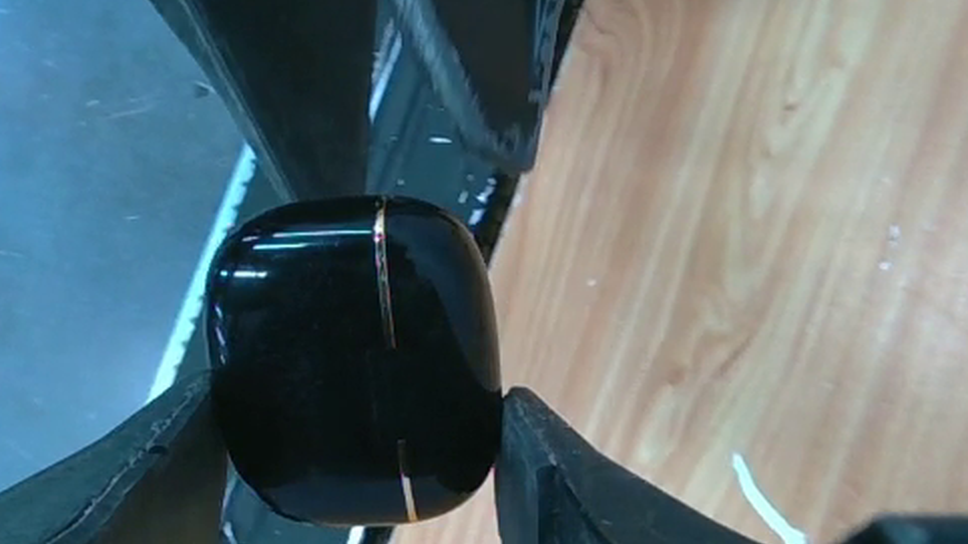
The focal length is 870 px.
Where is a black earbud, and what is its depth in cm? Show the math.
Pixel: (352, 324)
Endpoints: (340, 200), (369, 524)
Span in pixels = √((369 - 340)² + (524 - 200)²) = 325 px
Physical span ≈ 4.9 cm
Distance from the camera = focal length · physical span / span in pixels = 870 · 4.9 / 325 = 13.1 cm
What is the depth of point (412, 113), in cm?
33.6
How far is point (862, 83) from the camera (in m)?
0.246
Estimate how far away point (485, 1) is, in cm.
13.4
